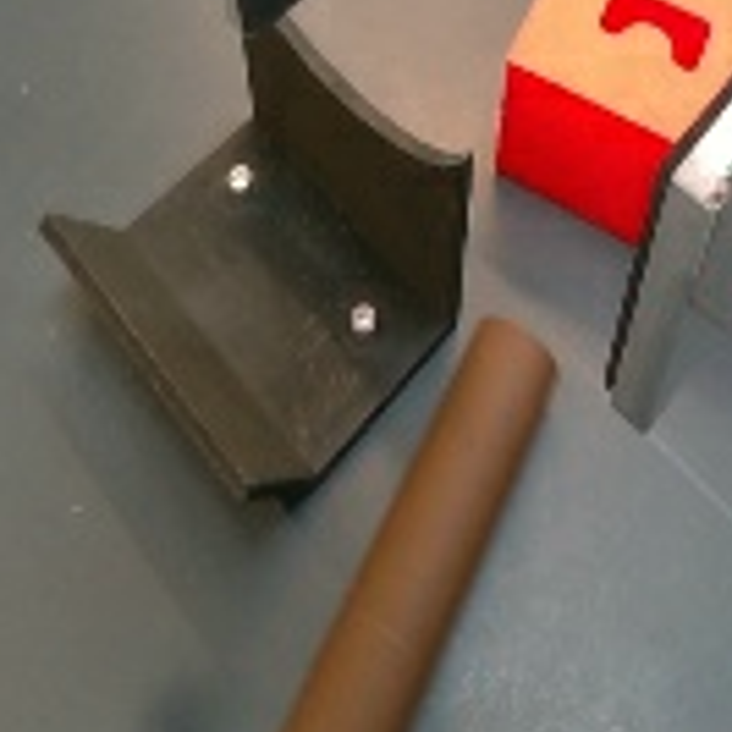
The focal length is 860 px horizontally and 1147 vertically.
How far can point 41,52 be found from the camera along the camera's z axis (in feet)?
1.35

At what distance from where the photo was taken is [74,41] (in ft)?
1.36

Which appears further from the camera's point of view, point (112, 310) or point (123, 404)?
point (123, 404)

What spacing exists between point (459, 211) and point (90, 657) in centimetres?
16.8

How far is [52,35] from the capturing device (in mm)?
416

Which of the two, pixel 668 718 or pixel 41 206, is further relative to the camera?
pixel 41 206

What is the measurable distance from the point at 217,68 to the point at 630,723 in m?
0.28

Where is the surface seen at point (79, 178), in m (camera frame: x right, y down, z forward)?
(-0.125, -0.062, 0.378)

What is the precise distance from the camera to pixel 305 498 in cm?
31.4

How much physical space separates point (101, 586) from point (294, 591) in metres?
0.07

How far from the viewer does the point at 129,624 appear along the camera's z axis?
0.30m

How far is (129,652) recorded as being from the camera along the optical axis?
0.962 feet

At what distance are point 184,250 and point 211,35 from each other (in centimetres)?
10.5

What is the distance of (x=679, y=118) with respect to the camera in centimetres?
31.8

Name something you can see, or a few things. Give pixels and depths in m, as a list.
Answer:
- fixture (272, 277): 0.345 m
- peg (415, 591): 0.275 m

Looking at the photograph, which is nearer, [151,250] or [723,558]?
[723,558]

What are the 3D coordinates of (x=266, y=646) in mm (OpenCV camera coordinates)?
(-33, 70, 293)

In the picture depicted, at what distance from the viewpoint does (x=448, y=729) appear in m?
0.28
